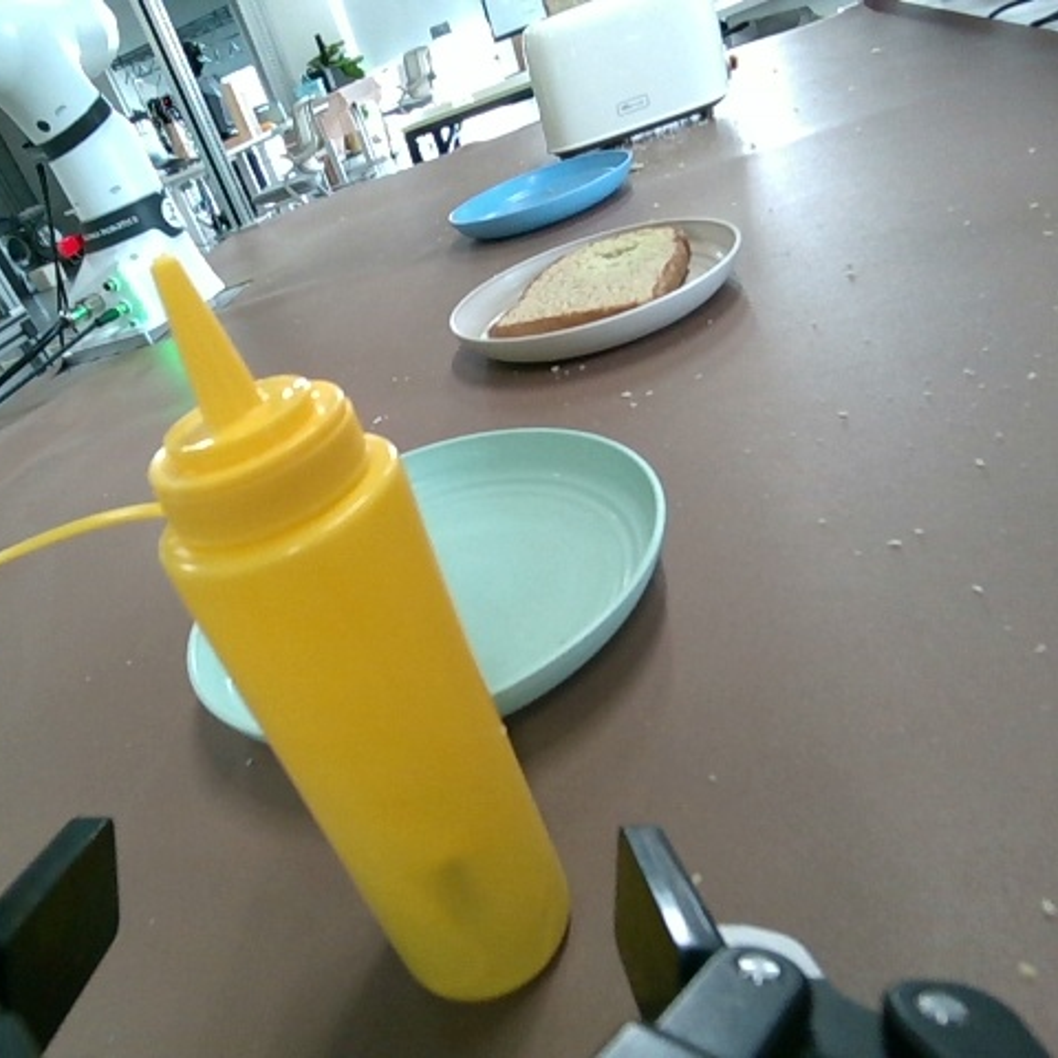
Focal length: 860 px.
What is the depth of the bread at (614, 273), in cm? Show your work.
True span ≈ 12.6 cm
Edge pixels: (509, 309), (689, 249)
Apparent span = √((689 − 509)² + (309 − 249)²) = 190 px
Depth = focal length × true span ÷ apparent span = 860 × 12.6 ÷ 190 = 57.0 cm
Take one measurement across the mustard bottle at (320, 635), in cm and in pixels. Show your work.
True span ≈ 4.4 cm
Edge pixels: (238, 689), (435, 562)
Apparent span = √((435 − 238)² + (689 − 562)²) = 234 px
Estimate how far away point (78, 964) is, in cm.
13.3
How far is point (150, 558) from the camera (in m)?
0.499
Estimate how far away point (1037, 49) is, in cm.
77.0
